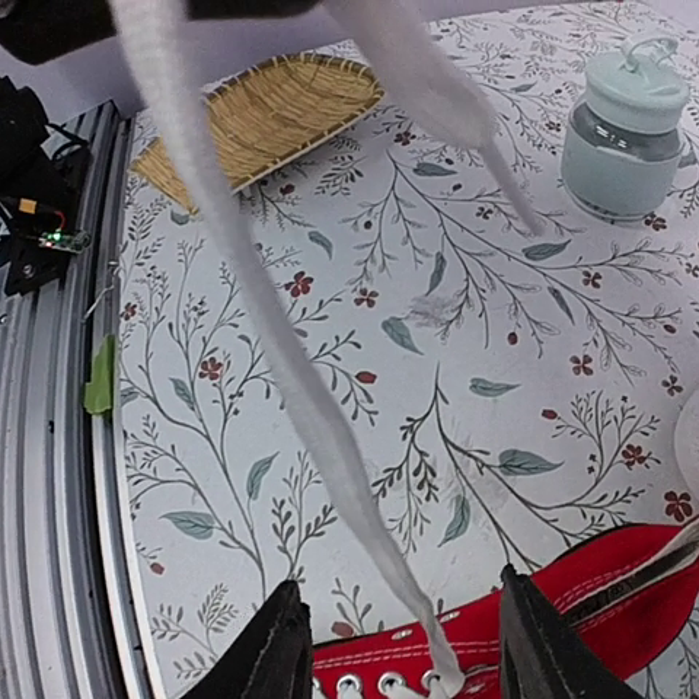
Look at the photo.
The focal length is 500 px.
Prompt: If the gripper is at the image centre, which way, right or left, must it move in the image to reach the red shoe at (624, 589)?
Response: right

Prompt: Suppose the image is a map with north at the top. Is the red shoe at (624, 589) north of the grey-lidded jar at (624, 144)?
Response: no

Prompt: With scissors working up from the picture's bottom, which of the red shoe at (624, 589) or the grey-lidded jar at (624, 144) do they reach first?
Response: the red shoe

